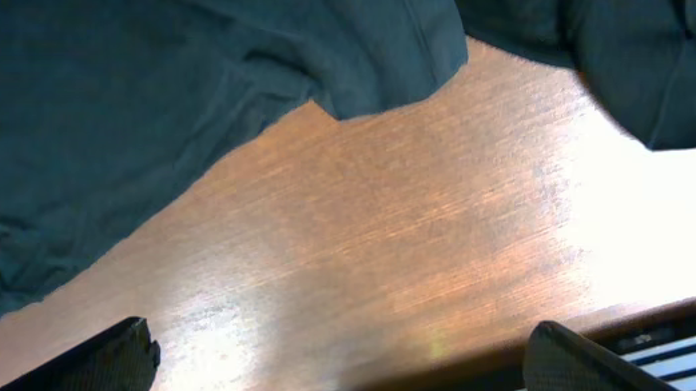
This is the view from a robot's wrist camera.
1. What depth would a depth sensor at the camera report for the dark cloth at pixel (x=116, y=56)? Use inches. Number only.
11.1
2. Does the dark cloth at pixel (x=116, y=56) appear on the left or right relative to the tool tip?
left
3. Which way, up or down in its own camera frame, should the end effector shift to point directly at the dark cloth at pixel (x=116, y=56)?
up
